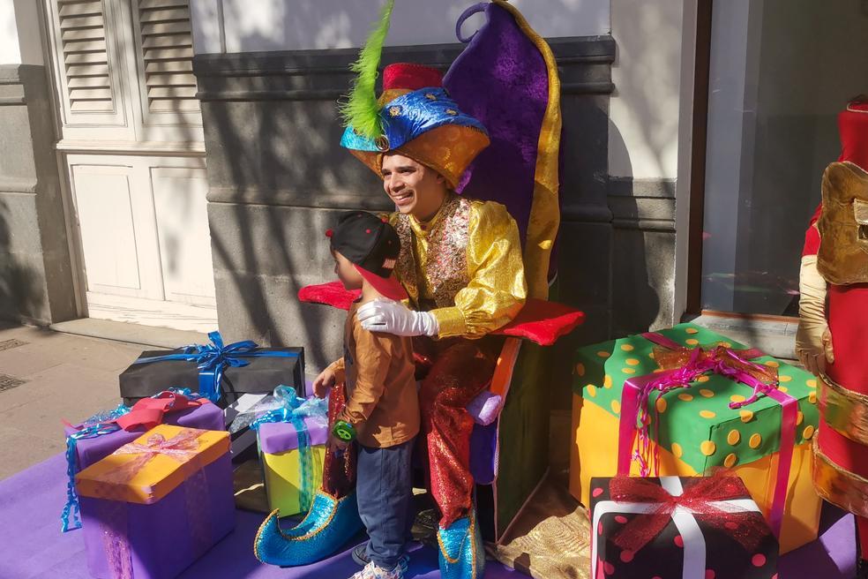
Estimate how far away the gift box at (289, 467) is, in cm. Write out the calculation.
Edge pixels: (291, 423), (291, 516)
Actual span ~ 34.2 cm
Span in the image = 516 - 423 = 93 px
Focal length ~ 800 px
Distance from the camera = focal length * actual span / span in the image = 800 * 34.2 / 93 = 294.2 cm
